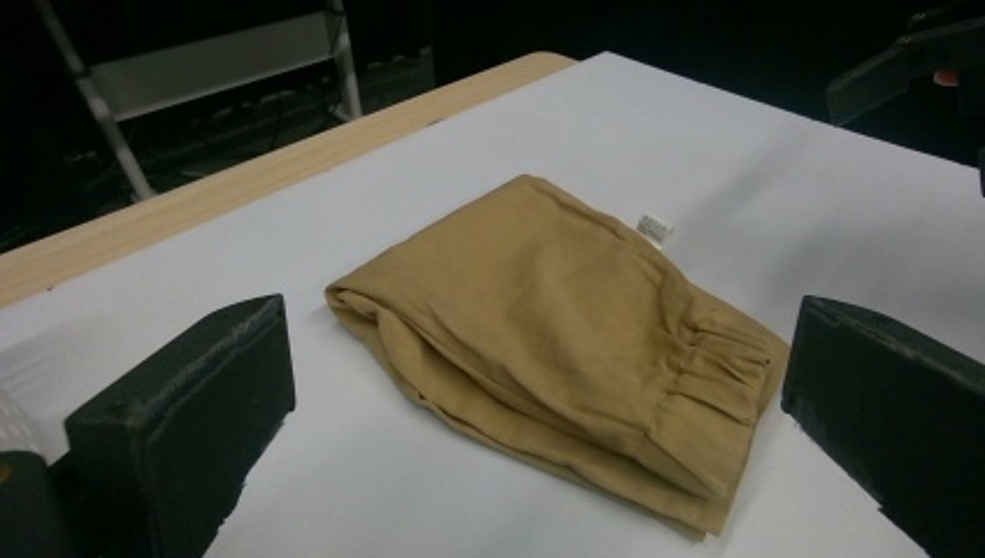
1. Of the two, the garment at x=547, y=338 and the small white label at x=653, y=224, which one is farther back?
The small white label is the more distant one.
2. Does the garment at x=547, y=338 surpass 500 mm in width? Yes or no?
No.
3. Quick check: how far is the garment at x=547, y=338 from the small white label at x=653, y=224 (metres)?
0.113 m or so.
